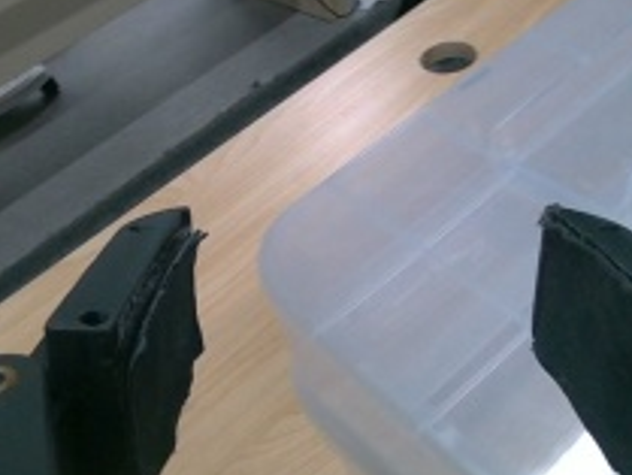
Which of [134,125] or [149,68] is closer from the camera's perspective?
[134,125]

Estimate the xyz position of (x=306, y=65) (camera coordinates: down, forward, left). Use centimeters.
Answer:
(-45.3, 171.1, 2.5)

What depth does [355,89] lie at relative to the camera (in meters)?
0.577

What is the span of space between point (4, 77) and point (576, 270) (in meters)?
1.459

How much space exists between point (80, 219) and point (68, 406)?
1519 millimetres

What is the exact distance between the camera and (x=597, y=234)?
9.2 cm

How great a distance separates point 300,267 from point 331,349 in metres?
0.029

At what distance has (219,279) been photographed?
0.460m

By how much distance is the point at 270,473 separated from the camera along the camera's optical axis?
0.358 meters

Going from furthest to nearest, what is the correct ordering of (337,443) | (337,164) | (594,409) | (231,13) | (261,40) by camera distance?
(231,13) > (261,40) > (337,164) > (337,443) > (594,409)

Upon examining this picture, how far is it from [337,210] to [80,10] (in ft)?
4.412

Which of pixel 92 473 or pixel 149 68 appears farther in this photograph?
pixel 149 68

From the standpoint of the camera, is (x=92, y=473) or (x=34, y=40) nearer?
(x=92, y=473)

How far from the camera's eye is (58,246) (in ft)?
4.765

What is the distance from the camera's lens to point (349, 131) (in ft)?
1.763

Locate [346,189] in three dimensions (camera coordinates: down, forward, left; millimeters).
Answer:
(-17, 235, -11)

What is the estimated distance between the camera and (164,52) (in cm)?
193.1

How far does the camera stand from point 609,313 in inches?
3.30

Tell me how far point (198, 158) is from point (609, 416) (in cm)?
152.0

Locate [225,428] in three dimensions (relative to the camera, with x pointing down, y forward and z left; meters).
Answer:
(0.110, 0.382, 0.053)

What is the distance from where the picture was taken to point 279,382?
394 mm

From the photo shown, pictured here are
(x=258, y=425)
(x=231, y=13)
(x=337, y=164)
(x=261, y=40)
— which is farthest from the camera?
(x=231, y=13)
